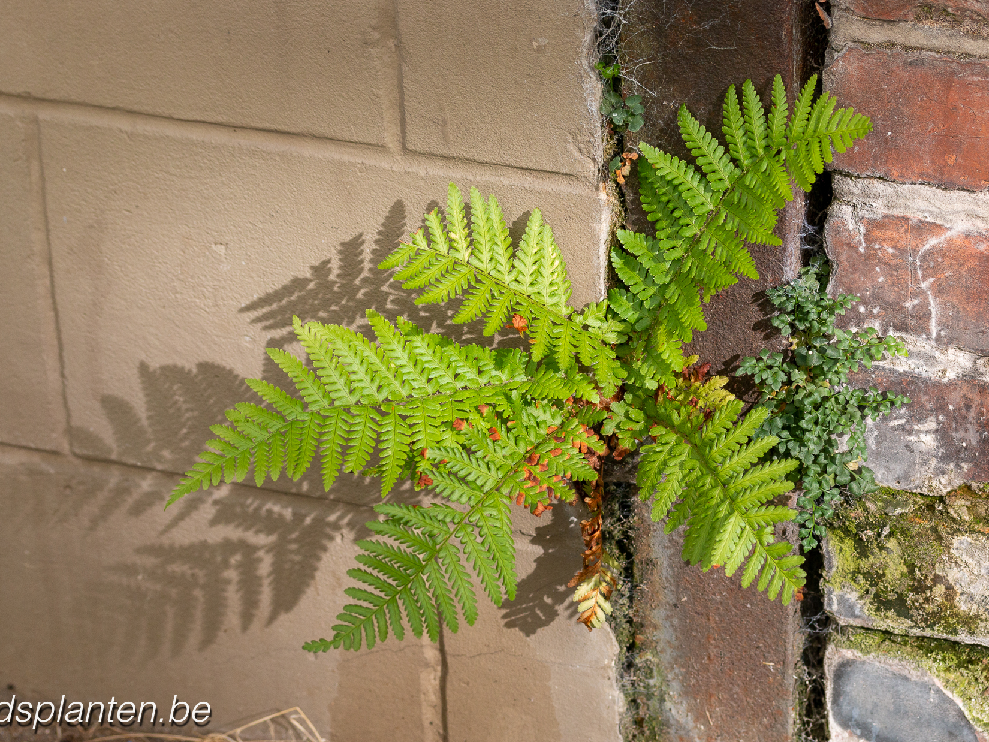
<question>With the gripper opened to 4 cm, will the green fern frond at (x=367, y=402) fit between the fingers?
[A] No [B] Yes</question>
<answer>A</answer>
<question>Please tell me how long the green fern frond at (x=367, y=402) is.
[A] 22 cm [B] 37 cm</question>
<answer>A</answer>
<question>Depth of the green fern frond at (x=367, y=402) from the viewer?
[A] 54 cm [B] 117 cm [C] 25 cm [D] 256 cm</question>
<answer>A</answer>
